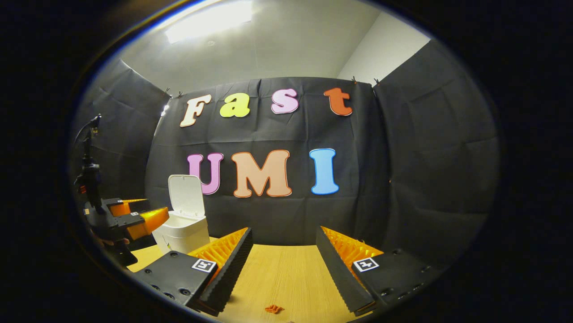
Operator: Point to the wooden bench, then give the depth in cm. Answer "skip" if you can't see it.
Robot: (286, 273), 47.2 centimeters
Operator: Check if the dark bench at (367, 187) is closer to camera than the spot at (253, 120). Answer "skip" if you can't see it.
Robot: skip
